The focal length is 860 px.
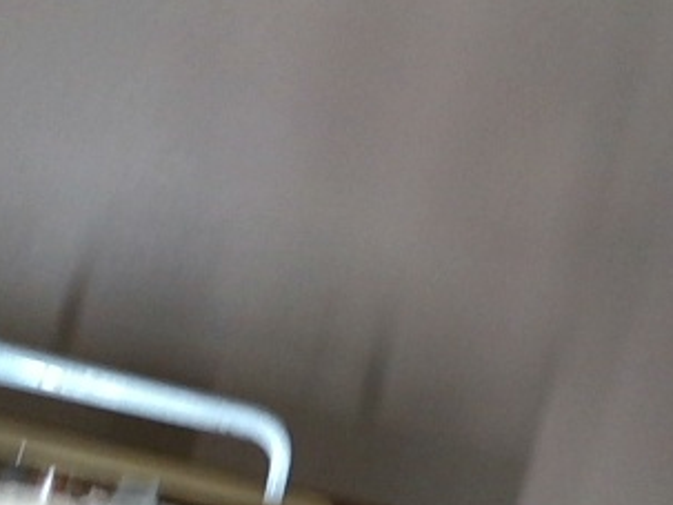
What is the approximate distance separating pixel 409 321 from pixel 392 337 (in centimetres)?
1.3

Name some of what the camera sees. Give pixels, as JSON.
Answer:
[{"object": "white bar handle", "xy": [74, 392]}]

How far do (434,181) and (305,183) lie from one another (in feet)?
0.229

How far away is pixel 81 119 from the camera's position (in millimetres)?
461

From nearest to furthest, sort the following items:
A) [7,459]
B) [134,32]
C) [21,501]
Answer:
[7,459]
[21,501]
[134,32]

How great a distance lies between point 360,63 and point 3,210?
207mm

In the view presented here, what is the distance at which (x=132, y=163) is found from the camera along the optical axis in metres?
0.463

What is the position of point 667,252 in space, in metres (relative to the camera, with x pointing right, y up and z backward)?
(0.183, 0.000, -0.476)

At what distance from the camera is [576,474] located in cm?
48.1

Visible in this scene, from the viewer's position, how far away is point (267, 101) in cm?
46.4

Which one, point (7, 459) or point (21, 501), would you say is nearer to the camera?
point (7, 459)

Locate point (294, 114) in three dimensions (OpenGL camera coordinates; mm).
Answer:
(-23, 73, -465)

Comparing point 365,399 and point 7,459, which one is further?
point 365,399

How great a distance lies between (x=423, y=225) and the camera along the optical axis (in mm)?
471

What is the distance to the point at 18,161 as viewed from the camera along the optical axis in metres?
0.461

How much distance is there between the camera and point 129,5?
1.506 feet

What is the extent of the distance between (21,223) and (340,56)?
7.61 inches

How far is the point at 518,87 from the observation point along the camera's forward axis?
18.44 inches
